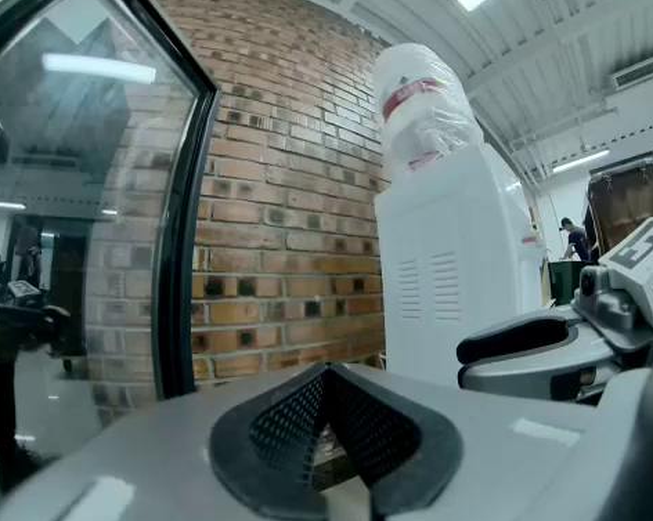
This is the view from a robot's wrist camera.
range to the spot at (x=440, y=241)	34.3 cm.
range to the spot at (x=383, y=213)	46.8 cm.
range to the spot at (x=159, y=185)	25.4 cm.
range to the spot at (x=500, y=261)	25.2 cm.
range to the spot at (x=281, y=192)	54.1 cm.
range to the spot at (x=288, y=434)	7.0 cm.
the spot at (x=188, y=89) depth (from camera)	28.2 cm.
